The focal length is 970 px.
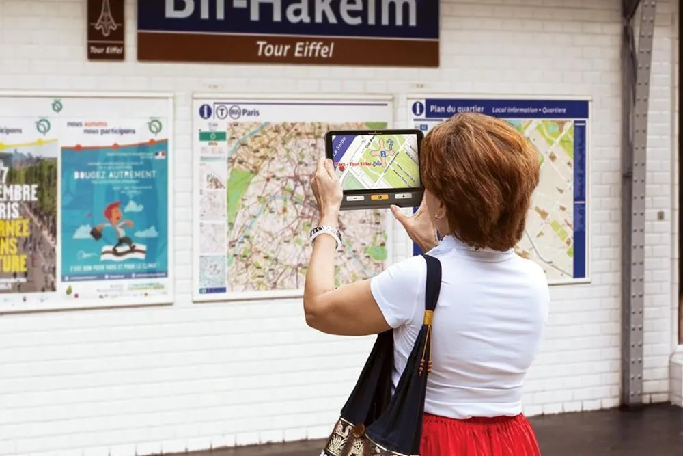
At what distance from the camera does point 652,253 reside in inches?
283

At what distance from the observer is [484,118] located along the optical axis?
226 cm

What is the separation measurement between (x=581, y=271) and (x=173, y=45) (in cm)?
329

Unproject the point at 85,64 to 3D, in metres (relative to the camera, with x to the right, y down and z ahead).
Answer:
(-1.53, -0.98, 5.79)

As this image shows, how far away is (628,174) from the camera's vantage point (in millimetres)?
7023

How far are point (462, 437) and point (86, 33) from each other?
14.0 ft

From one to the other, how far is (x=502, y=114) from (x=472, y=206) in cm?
463

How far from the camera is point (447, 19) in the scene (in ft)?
21.4

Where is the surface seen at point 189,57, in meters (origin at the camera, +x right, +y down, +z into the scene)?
(-0.94, -1.05, 6.00)

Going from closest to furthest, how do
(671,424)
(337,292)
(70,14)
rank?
(337,292), (70,14), (671,424)

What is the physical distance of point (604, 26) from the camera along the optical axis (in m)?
6.96

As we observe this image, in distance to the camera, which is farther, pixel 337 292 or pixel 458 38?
pixel 458 38

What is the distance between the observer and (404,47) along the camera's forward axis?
21.1ft

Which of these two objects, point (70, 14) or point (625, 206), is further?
point (625, 206)

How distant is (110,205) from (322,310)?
3.82 m

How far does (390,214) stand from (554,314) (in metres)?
1.52

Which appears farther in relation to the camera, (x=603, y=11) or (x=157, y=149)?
(x=603, y=11)

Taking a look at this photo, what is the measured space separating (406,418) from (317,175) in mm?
644

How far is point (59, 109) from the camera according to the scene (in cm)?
571

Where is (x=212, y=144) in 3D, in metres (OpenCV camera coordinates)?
(-0.80, -0.52, 6.04)

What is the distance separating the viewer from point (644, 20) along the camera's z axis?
684 centimetres

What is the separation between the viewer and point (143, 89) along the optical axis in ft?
19.4

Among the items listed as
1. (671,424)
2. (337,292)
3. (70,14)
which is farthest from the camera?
(671,424)
